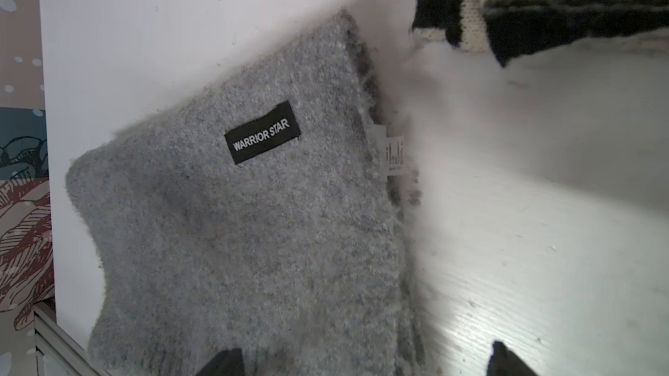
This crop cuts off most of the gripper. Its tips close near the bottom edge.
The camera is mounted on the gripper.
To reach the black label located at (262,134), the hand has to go left.
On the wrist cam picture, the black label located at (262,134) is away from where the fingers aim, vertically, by 4cm up.
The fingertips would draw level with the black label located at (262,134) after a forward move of 10cm.
